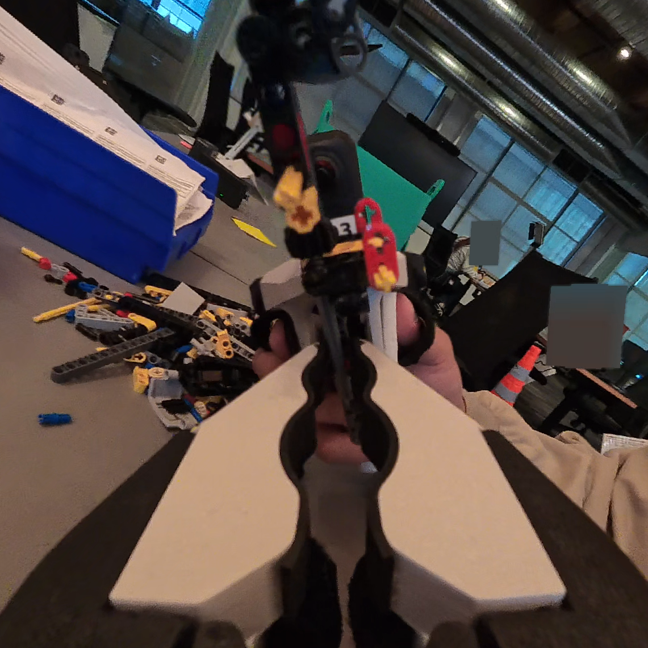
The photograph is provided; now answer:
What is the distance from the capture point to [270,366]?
240mm

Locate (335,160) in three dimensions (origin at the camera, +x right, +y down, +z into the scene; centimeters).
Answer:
(0.8, -9.1, 28.1)

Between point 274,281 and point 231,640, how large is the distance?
0.146 m

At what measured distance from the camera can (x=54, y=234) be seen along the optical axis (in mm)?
440

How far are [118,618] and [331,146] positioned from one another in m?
0.262

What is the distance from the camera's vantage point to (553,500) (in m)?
0.074

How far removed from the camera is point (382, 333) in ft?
0.507

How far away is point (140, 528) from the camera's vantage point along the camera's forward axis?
0.072 metres

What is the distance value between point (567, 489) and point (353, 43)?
369mm

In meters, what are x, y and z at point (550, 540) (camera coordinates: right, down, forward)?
(0.036, 0.035, 0.067)

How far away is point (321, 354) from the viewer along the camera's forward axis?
12.3 centimetres

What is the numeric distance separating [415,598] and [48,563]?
0.056 metres

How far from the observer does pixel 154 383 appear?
31.8 centimetres

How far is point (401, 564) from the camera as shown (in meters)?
0.064

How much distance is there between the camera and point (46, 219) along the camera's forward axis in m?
0.434

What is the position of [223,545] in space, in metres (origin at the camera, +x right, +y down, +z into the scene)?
(-0.016, 0.035, 0.068)
